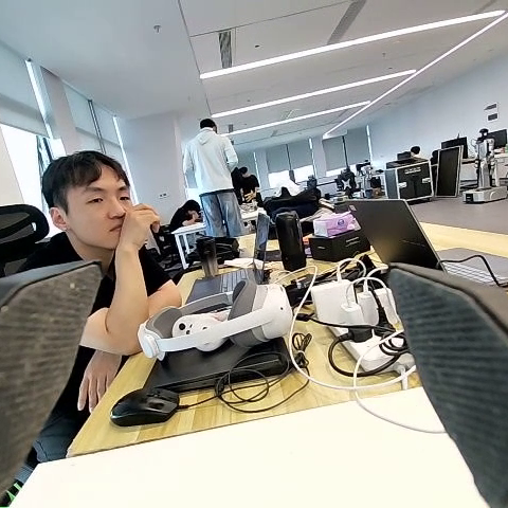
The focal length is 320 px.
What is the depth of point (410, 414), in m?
0.383
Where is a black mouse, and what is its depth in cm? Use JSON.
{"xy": [144, 406], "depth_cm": 48.1}
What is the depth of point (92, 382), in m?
0.769
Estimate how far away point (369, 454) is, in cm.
34.2
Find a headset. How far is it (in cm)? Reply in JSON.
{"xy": [259, 316], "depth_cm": 55.1}
